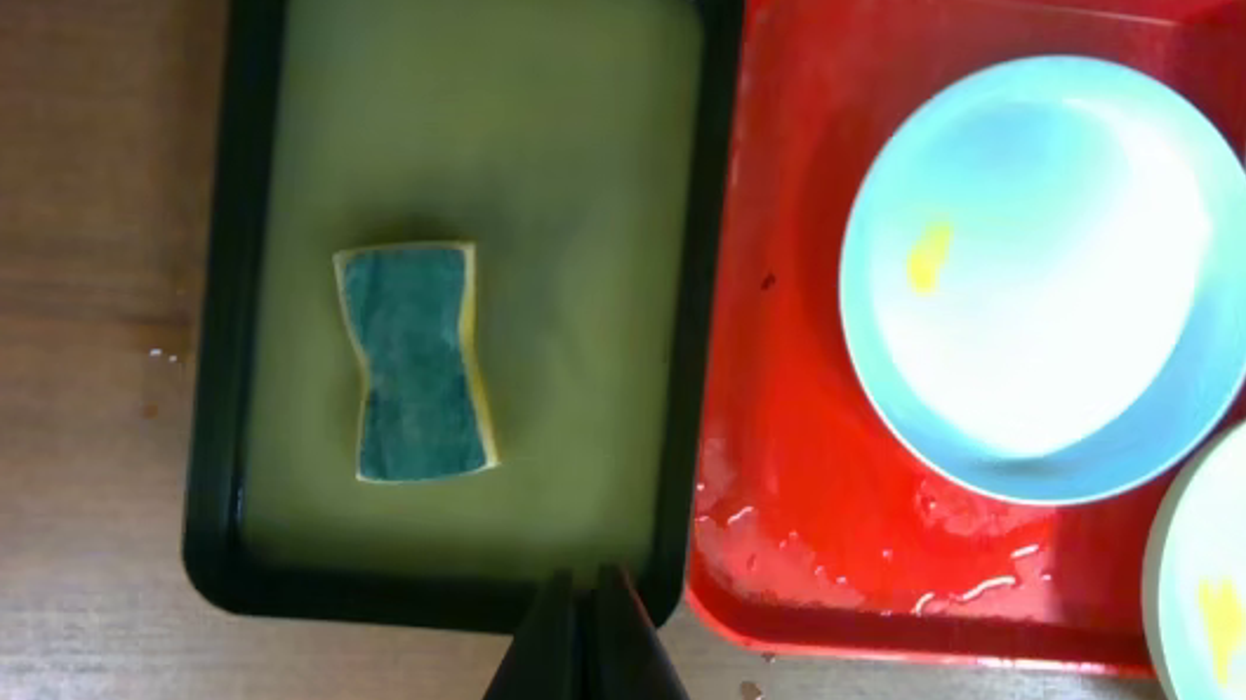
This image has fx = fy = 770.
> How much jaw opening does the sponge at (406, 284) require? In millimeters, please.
44 millimeters
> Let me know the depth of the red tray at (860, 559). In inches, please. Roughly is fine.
13 inches
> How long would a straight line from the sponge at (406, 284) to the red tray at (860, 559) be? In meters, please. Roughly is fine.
0.23 meters
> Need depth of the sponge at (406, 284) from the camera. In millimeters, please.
293 millimeters
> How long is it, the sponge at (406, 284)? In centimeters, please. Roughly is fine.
9 centimeters
